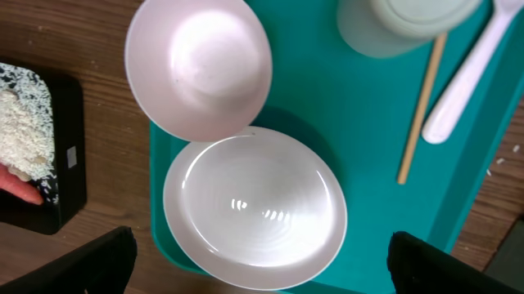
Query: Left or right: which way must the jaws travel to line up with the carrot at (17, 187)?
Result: left
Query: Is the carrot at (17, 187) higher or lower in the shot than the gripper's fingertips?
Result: higher
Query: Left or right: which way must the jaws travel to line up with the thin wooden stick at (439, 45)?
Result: right
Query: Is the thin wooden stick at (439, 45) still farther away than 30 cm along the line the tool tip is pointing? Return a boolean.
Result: false
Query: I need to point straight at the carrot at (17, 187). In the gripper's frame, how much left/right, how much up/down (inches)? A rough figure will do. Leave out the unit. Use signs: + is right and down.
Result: -12, 4
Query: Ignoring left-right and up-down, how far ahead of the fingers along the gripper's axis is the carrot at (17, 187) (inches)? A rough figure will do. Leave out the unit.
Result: 8
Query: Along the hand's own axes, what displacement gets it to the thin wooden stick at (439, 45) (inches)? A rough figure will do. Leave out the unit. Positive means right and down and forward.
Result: 5, -2, 6
